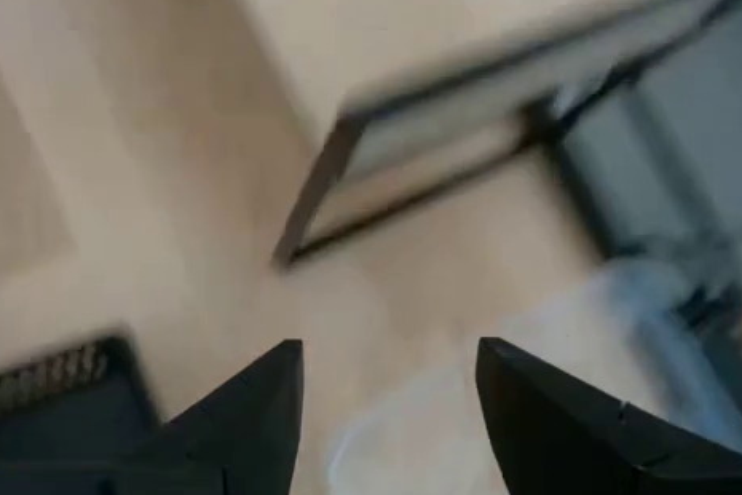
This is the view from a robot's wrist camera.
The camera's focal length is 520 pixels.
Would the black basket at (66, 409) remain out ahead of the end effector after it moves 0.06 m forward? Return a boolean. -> True
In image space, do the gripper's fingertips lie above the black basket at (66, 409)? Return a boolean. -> True
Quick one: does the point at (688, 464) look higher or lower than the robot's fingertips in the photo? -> Lower
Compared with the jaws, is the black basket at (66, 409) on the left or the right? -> Left
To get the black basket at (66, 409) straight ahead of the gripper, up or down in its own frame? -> Down
